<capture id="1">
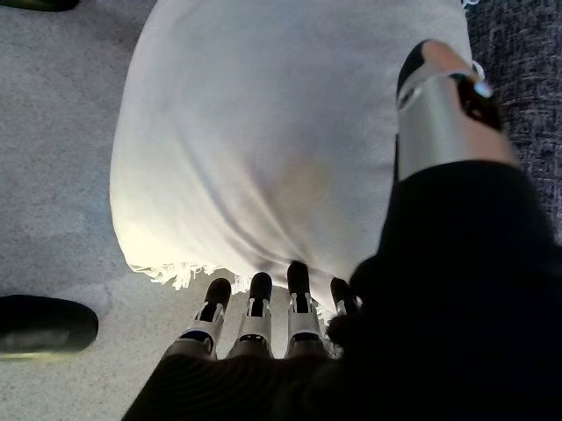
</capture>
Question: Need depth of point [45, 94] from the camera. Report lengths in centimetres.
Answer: 35.4 centimetres

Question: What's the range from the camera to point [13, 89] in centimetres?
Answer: 33.8 centimetres

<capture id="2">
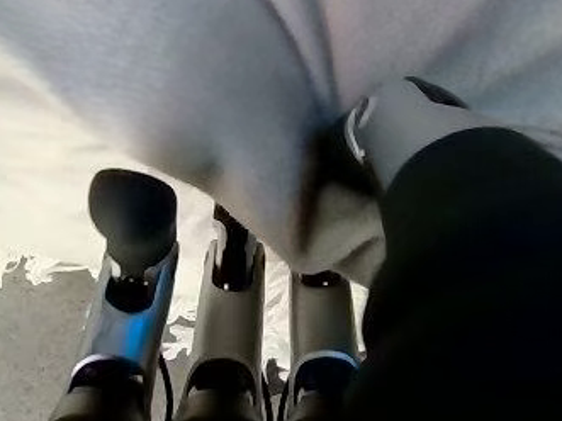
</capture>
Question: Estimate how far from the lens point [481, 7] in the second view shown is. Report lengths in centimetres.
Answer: 9.8 centimetres

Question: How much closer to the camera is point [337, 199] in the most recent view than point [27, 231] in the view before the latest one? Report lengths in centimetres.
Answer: 24.0 centimetres

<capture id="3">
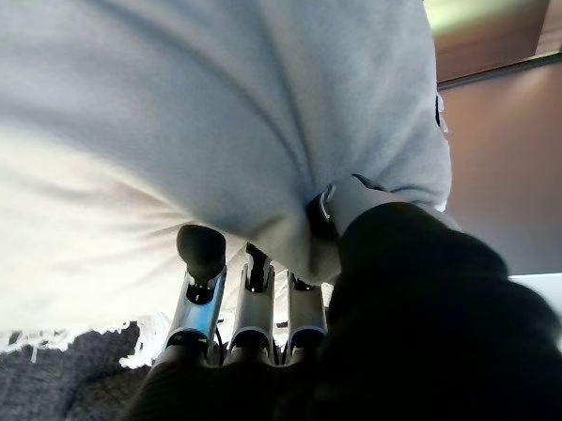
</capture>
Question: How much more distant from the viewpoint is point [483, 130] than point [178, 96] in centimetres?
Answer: 91.8 centimetres

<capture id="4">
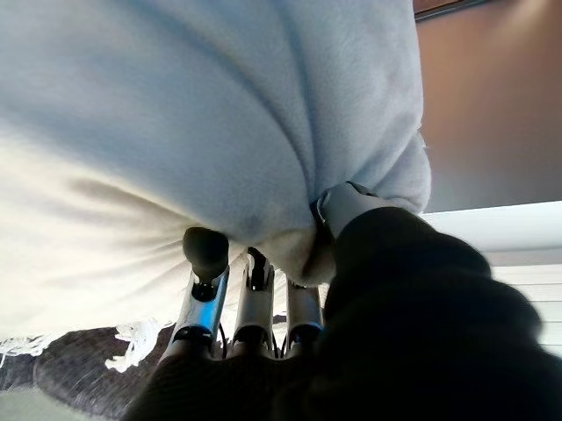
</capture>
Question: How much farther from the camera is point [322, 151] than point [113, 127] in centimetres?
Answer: 2.2 centimetres

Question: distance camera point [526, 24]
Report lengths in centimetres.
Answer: 83.2 centimetres

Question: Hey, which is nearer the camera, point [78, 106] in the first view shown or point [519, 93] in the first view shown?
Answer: point [519, 93] in the first view shown

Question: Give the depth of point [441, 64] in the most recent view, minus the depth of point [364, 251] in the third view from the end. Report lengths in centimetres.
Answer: 78.5 centimetres

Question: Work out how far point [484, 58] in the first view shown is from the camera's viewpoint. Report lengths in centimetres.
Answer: 21.1 centimetres

